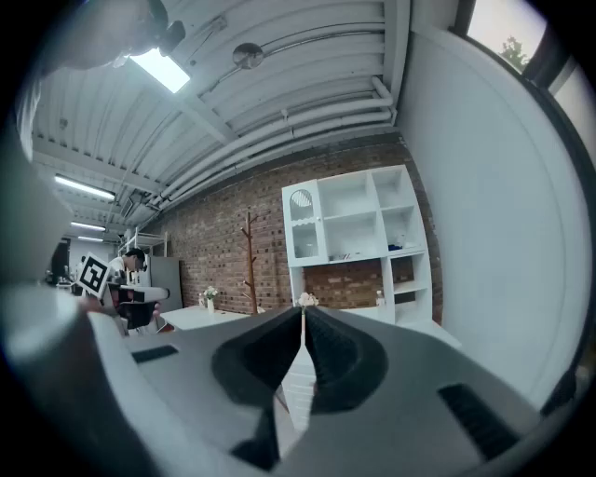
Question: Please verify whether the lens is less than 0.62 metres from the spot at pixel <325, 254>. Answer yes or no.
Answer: No.

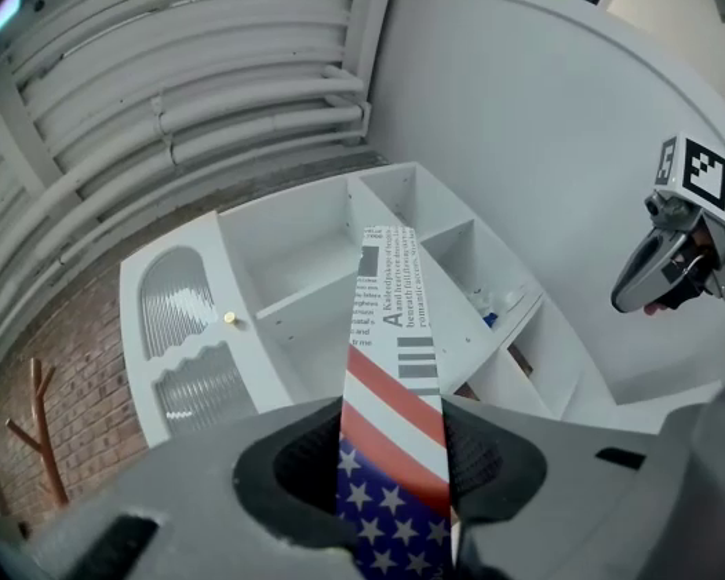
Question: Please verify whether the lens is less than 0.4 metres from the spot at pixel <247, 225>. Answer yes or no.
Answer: No.

